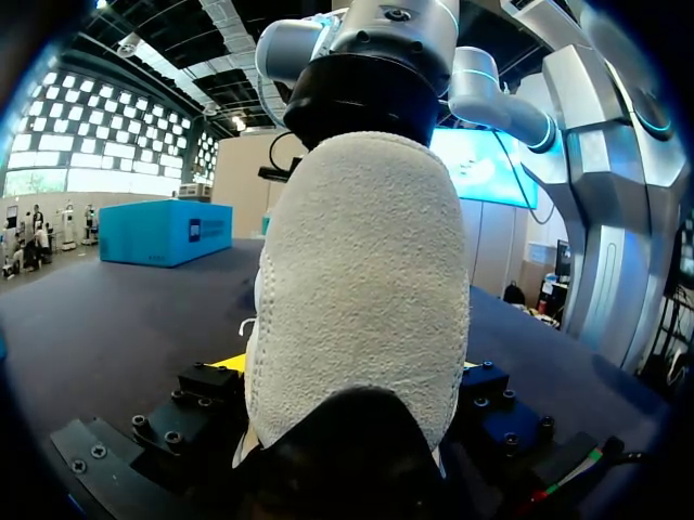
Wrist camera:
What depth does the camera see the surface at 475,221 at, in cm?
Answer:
218.8 cm
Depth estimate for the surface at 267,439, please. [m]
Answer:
0.048 m
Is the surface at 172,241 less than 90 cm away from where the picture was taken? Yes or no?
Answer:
yes
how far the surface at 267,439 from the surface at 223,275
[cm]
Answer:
37.9 cm
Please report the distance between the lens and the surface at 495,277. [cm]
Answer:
229.6 cm
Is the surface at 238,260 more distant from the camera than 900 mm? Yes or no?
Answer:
no
